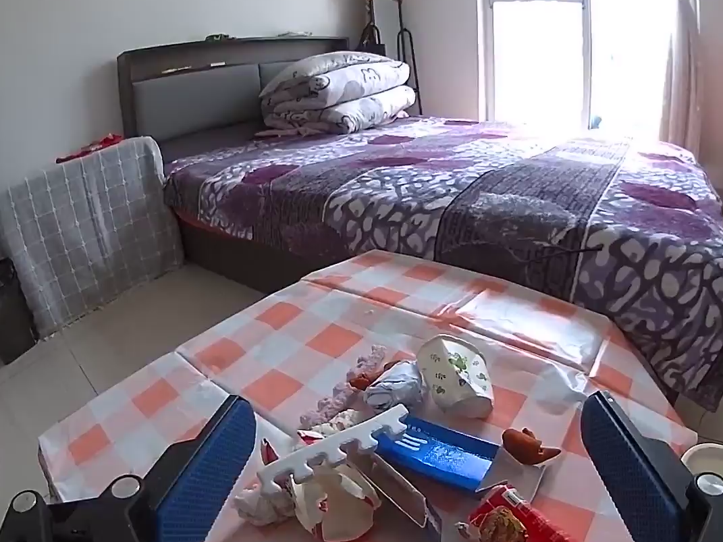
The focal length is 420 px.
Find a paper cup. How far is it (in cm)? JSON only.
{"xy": [451, 364], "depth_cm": 40.8}
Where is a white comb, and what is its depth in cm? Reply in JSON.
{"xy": [327, 452], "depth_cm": 28.8}
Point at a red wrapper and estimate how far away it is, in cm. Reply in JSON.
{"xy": [507, 531], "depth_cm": 25.6}
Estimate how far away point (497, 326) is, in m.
0.538
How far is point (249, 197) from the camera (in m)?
1.039
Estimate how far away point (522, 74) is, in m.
2.494
